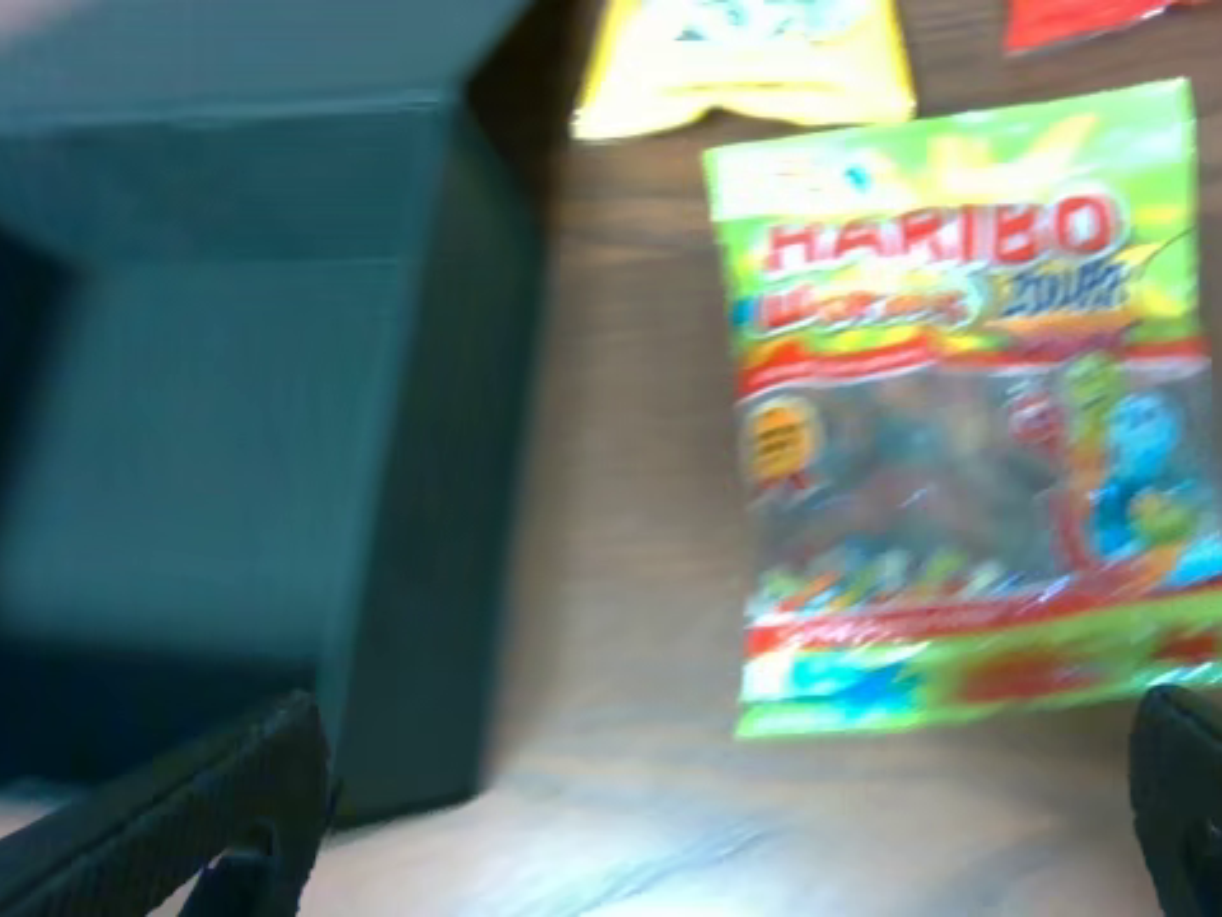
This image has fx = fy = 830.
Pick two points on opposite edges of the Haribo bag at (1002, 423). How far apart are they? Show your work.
Physical span ~ 17.7 cm
Edge pixels: (959, 116), (1042, 703)
Apparent span = sqrt((1042 - 959)**2 + (703 - 116)**2) = 593 px
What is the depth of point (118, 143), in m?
0.24
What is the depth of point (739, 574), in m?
0.25
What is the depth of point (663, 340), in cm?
27.6
